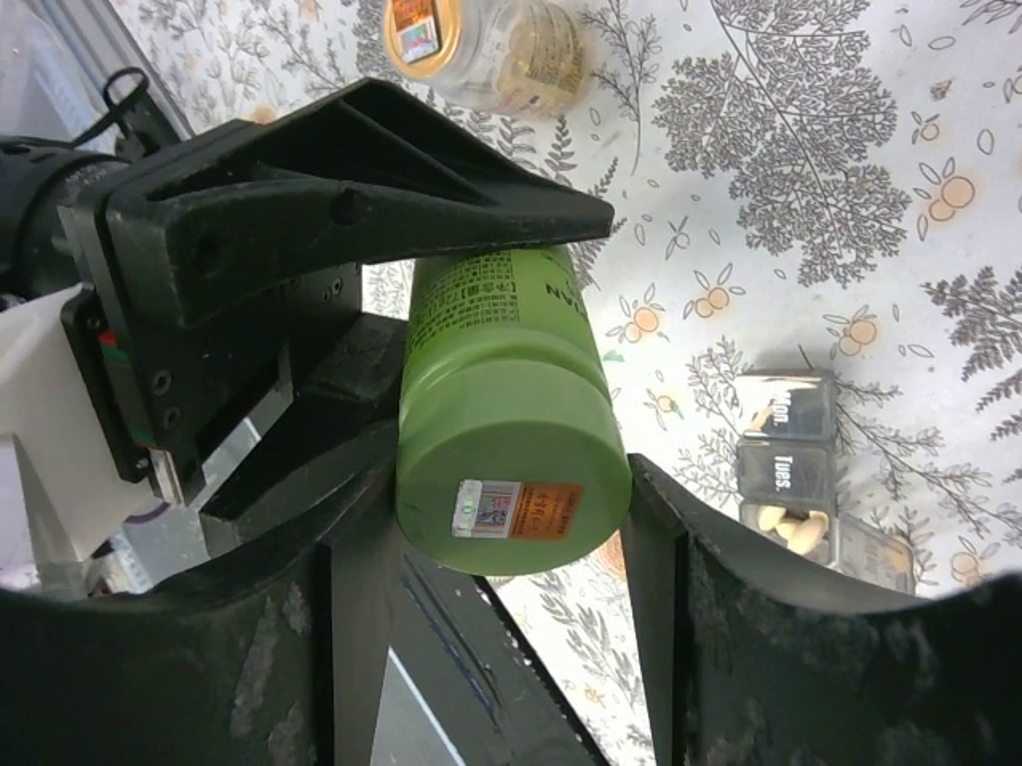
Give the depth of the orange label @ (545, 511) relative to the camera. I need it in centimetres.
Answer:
12.9 cm
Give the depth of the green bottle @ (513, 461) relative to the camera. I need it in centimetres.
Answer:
12.1 cm
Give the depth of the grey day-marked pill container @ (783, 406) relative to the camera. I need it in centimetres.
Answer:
26.0 cm
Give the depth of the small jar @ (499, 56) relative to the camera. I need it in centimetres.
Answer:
23.8 cm
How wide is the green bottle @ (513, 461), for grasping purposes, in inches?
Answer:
1.8 in
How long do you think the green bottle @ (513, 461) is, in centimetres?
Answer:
8.0 cm
